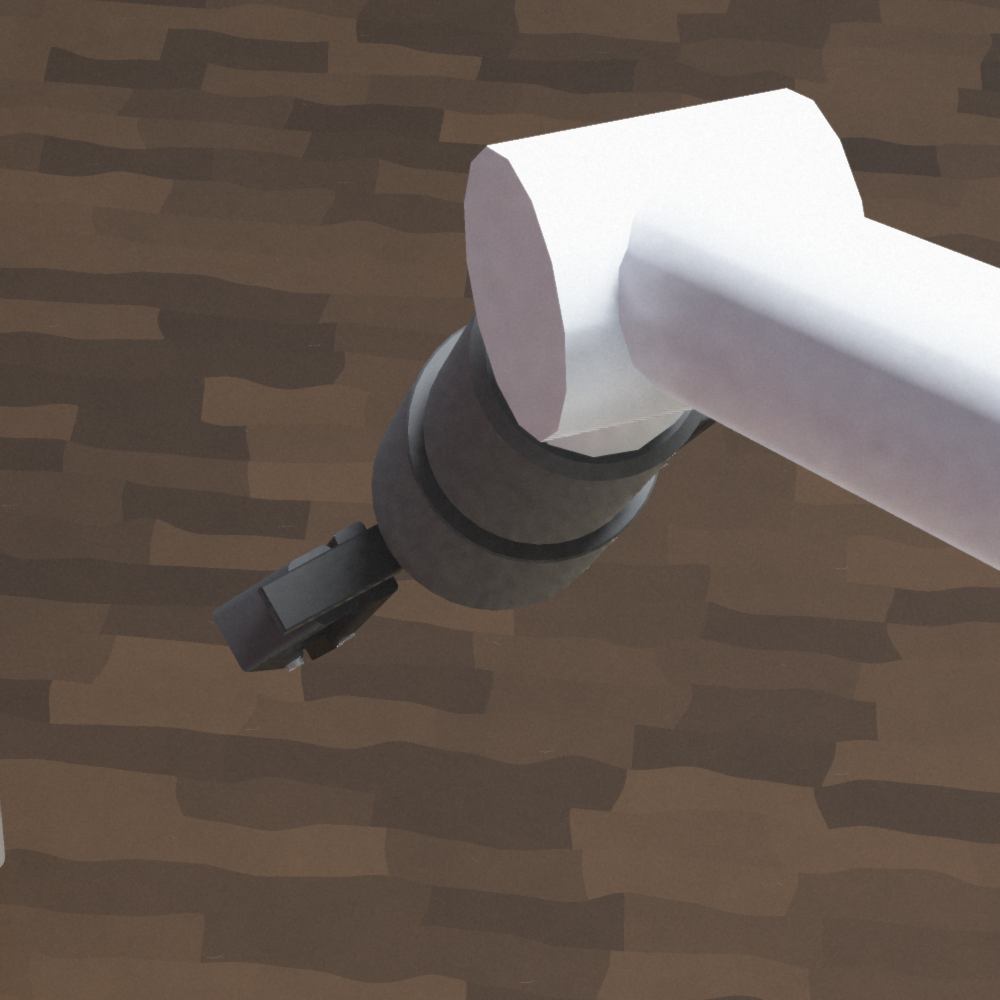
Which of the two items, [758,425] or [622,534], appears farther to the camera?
[622,534]

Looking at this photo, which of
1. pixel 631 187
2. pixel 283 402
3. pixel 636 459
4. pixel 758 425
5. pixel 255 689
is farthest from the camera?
pixel 283 402

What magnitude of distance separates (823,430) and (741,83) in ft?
7.36

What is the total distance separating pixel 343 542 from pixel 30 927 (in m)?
1.33

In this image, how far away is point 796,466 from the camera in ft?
8.15

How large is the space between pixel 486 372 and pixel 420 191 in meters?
1.95

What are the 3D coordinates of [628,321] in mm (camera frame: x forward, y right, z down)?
(649, 23, -32)

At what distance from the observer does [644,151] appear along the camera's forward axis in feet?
2.18

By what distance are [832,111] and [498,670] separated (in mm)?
661

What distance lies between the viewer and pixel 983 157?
274.4cm

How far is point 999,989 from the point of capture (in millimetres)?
2153

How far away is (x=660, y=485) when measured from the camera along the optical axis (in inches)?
97.00

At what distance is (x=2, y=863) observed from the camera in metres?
2.19

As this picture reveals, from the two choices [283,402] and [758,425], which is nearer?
[758,425]

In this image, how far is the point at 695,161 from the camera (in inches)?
26.06

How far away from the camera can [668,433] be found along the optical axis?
750 millimetres

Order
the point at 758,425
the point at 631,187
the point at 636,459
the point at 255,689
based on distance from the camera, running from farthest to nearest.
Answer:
the point at 255,689, the point at 636,459, the point at 631,187, the point at 758,425

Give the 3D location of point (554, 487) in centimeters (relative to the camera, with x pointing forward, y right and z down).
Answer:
(75.8, 1.1, -0.3)

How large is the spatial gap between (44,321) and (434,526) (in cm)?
177.6

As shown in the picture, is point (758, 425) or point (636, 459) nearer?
point (758, 425)

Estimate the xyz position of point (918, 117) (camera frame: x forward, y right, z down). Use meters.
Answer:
(2.778, 0.323, -0.295)

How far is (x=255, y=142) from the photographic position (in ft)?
8.94

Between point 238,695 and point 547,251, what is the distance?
1674 mm
